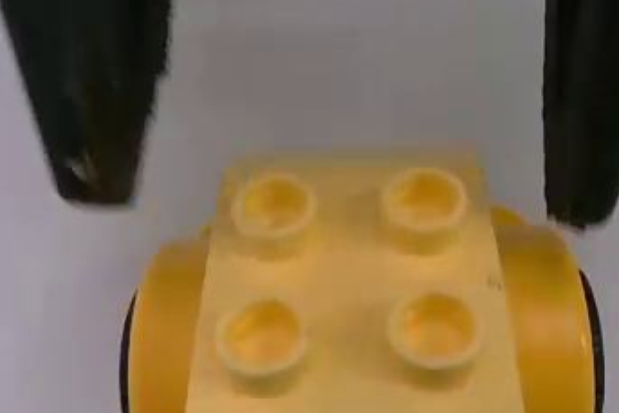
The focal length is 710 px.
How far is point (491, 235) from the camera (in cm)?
8.1
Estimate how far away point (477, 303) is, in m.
0.07
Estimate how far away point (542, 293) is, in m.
0.09
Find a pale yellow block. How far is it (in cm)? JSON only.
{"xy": [352, 311], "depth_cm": 7.5}
